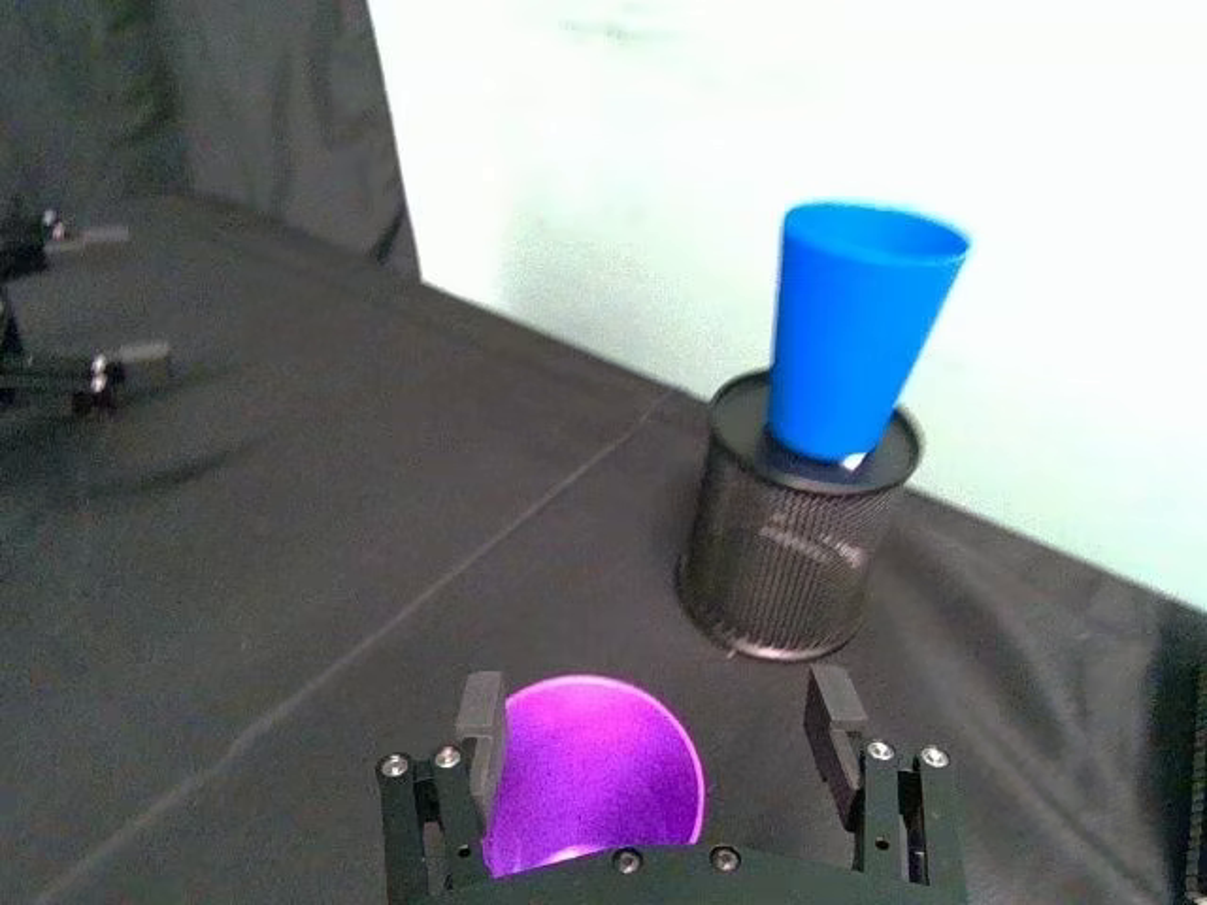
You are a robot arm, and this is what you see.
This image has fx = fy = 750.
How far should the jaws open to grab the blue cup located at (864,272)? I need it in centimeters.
5.0 cm
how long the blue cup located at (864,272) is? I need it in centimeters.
9.2 cm
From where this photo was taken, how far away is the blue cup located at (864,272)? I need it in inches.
9.1 in
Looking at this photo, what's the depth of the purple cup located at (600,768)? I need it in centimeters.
22.9 cm
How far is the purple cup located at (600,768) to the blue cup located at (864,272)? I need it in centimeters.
17.4 cm
